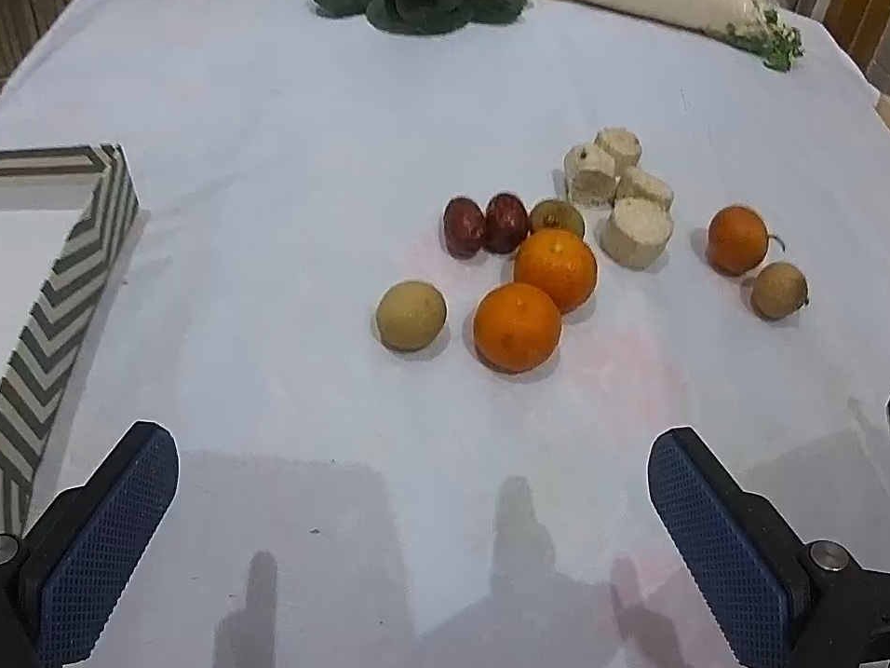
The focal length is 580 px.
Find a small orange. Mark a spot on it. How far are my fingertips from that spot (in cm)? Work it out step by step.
Where the fingertips would meet: pixel (410, 427), depth ≈ 13.1 cm
Small orange: pixel (514, 327), depth ≈ 19.4 cm
Ahead = object depth − fingertip depth = 19.4 − 13.1 = 6.3 cm
Right of the fingertips ≈ 3.5 cm
Down from the fingertips ≈ -1.8 cm
Total distance = √(ahead² + right² + down²) = √(6.3² + 3.5² + (-1.8)²) = 7.4 cm
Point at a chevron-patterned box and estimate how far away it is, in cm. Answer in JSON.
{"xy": [28, 399], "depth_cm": 15.6}
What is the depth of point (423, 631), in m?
0.145
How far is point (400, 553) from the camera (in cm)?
16.1
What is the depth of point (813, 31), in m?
0.556
